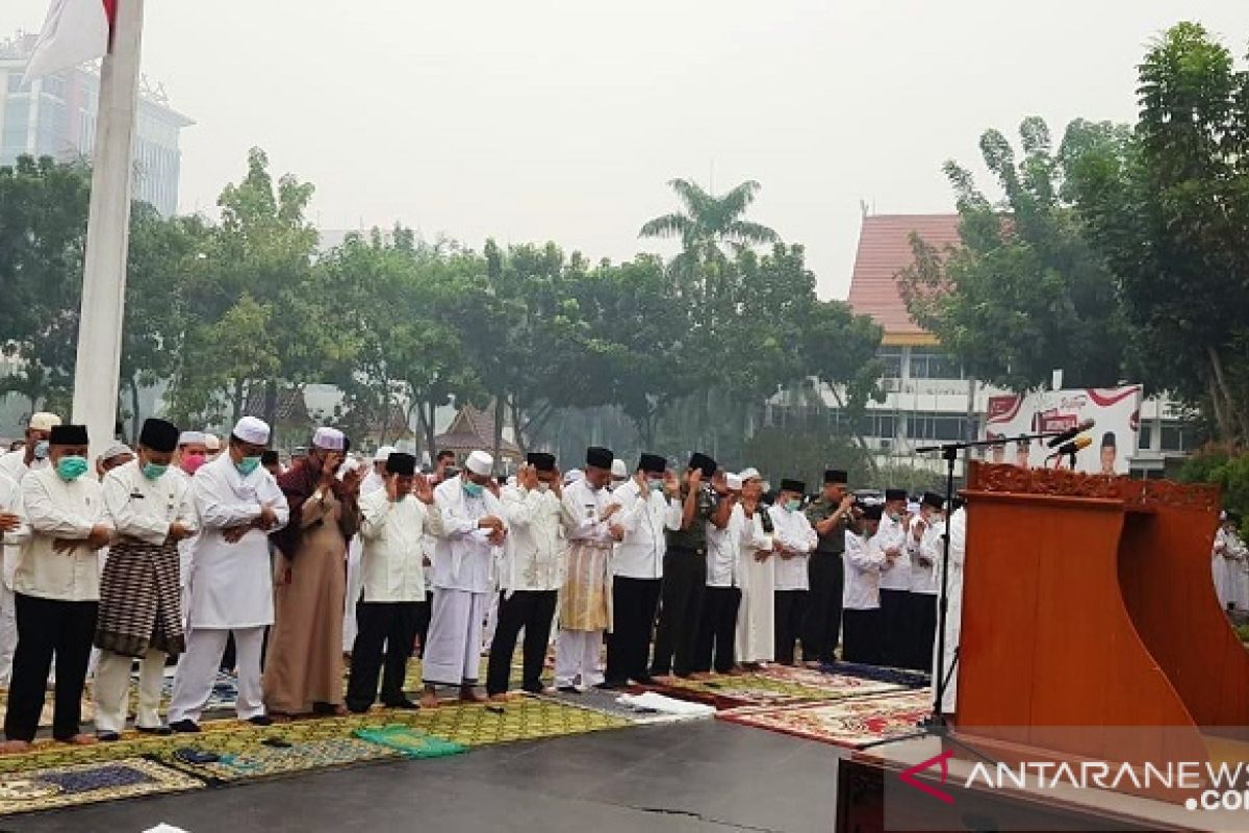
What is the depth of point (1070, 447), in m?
5.523
